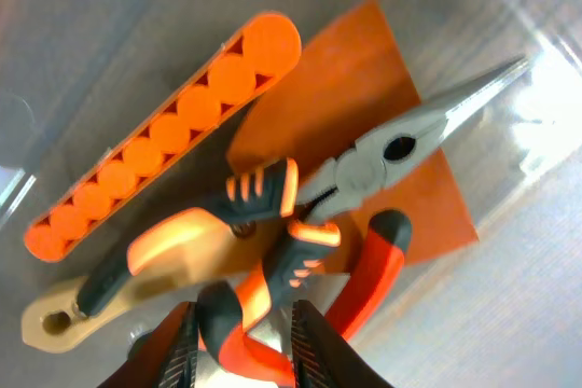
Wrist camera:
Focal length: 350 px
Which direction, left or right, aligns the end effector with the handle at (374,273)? It's right for the handle at (374,273).
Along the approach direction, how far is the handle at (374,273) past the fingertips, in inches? It's 1.1in.
